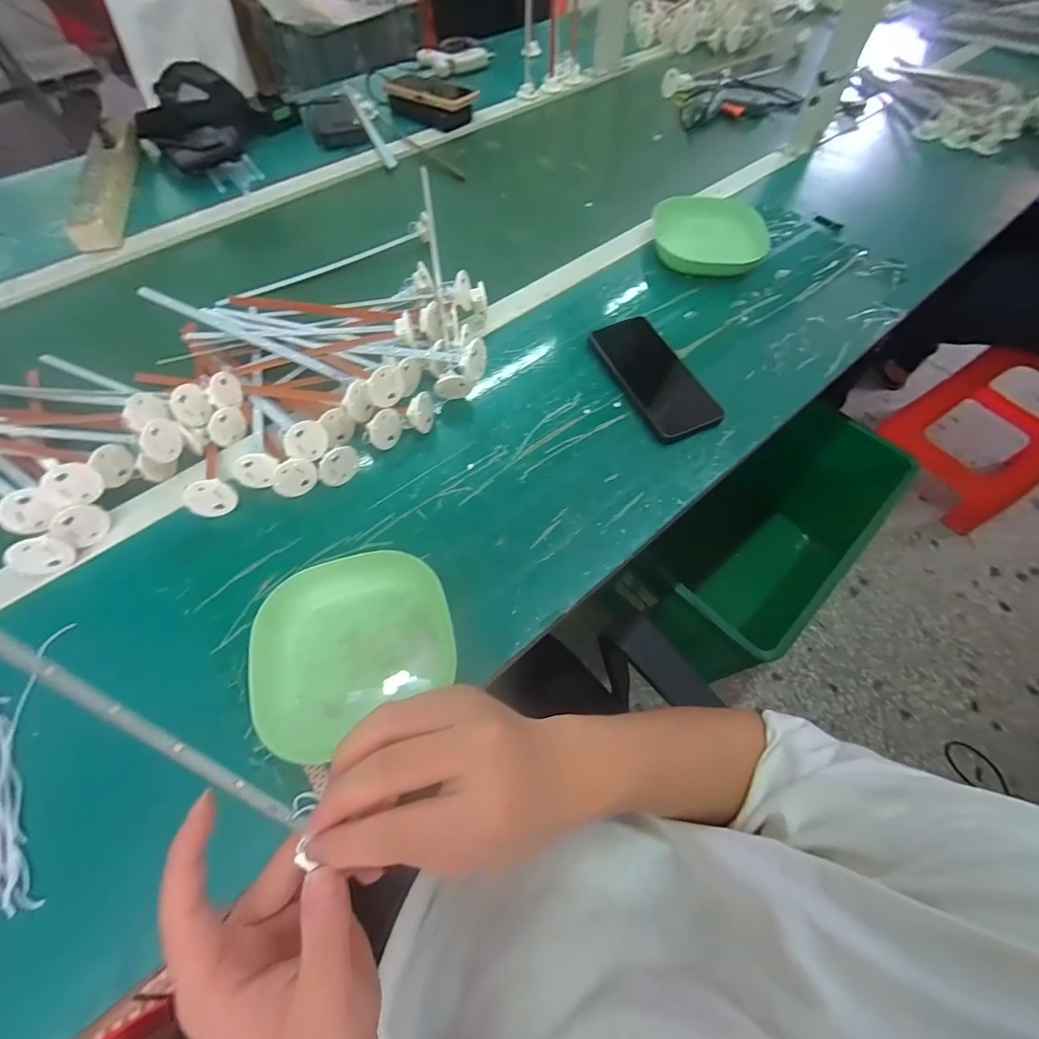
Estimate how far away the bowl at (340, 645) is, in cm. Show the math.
Edges: (327, 562), (327, 764)
Real span ≈ 15.4 cm
Apparent span = 764 - 562 = 202 px
Focal length ≈ 450 px
Distance from the camera = focal length × real span / apparent span = 450 × 15.4 / 202 = 34.3 cm
